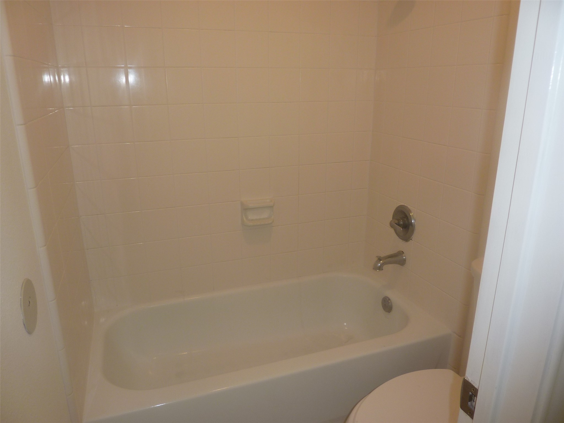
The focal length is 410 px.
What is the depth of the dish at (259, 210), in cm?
202.8
